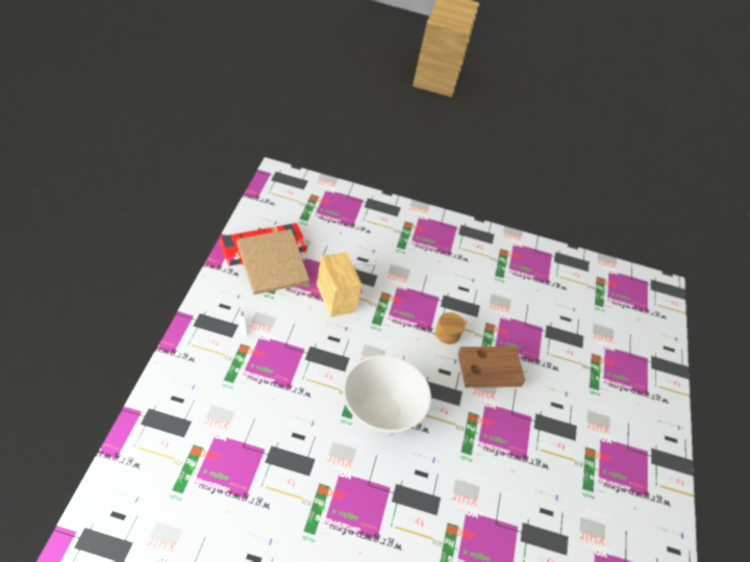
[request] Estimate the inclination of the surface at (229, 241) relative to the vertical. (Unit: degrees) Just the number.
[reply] 90
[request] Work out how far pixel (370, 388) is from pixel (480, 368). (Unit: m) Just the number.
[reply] 0.16
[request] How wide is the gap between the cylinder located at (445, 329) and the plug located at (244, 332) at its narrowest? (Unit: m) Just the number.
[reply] 0.27
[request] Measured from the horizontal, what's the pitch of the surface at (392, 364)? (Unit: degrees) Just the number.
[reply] 61
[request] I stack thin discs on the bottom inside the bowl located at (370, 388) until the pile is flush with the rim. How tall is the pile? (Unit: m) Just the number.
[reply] 0.05
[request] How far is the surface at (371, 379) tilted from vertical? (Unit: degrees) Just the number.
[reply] 34
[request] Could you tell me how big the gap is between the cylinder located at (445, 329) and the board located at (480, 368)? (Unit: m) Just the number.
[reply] 0.02
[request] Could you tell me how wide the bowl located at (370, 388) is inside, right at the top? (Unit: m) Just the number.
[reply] 0.11
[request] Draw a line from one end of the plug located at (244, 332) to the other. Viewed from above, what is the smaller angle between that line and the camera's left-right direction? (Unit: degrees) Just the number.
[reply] 78
